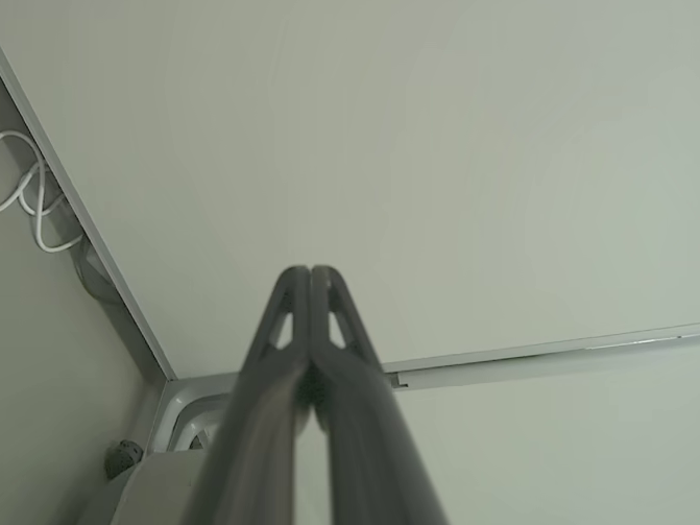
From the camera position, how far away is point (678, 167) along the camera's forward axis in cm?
71.3

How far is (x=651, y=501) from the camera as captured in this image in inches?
45.05

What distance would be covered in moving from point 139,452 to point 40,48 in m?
0.647

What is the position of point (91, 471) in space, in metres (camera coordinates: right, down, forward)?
(-0.413, 0.335, 0.795)

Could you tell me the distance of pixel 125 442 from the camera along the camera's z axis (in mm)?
847

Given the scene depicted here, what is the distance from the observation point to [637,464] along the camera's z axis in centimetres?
107.5

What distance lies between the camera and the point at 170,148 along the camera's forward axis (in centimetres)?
70.0

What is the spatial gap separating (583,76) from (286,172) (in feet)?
1.339

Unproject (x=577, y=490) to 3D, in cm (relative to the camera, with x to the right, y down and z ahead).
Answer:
(49.1, 49.2, 112.8)

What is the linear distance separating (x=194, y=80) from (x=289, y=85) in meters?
0.125

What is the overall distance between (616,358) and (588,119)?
1.476 feet

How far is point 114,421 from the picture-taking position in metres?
0.874

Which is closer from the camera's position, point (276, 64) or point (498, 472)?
point (276, 64)

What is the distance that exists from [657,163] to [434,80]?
33.6 cm

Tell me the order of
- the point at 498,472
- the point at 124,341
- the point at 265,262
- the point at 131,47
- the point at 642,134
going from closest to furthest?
1. the point at 131,47
2. the point at 642,134
3. the point at 265,262
4. the point at 124,341
5. the point at 498,472

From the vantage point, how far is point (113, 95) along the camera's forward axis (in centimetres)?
65.7

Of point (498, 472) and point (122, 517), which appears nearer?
point (122, 517)

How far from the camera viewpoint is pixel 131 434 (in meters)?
0.917

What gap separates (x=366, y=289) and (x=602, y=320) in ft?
1.318

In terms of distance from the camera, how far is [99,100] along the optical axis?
66.0cm

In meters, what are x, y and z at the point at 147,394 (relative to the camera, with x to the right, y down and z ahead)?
(-0.401, 0.261, 0.994)

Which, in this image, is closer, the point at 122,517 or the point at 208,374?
the point at 122,517

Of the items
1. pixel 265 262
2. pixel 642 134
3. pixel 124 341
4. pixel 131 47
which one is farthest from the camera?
pixel 124 341
